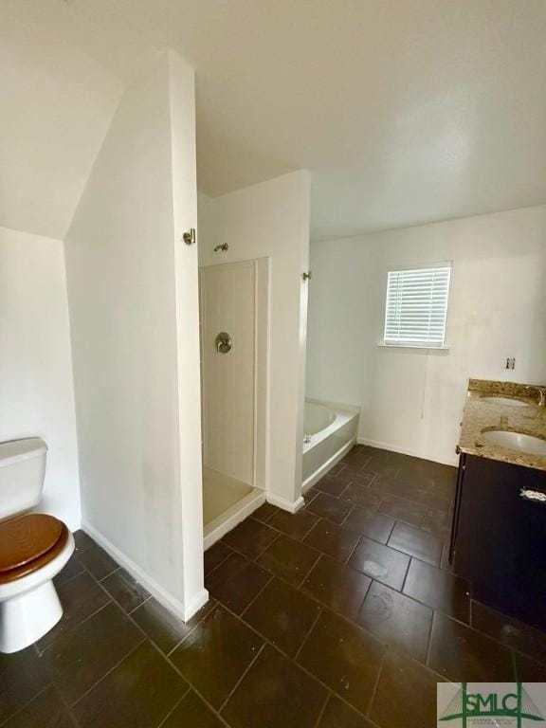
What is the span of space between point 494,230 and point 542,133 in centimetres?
118

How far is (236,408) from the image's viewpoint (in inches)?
95.0

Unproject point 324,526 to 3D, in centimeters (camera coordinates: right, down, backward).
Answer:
(36, 114, -199)

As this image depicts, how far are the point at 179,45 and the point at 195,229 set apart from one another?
2.06 feet

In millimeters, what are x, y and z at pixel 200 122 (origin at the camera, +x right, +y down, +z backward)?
(-372, -1239, -1457)

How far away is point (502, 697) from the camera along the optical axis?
3.57ft

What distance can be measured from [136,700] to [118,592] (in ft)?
1.71

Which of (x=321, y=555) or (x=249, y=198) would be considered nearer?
(x=321, y=555)

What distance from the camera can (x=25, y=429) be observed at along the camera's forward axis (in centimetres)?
165

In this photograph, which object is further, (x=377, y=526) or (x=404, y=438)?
(x=404, y=438)

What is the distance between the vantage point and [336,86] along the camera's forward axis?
3.91 feet

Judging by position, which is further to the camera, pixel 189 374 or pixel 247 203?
pixel 247 203

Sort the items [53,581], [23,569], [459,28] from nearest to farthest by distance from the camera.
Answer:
[459,28] → [23,569] → [53,581]

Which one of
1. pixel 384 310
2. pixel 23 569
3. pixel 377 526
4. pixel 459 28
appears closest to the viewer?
pixel 459 28

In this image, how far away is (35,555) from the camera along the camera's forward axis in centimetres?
118

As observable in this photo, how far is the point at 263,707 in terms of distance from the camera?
1.04 m

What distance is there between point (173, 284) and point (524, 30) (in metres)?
1.49

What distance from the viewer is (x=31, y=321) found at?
1.62 metres

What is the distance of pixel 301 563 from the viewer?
1.67 m

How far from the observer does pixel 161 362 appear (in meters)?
1.24

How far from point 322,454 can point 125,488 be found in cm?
168

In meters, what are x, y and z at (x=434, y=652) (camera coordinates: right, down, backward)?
(0.70, 1.25, -1.23)

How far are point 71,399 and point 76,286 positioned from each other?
72 cm
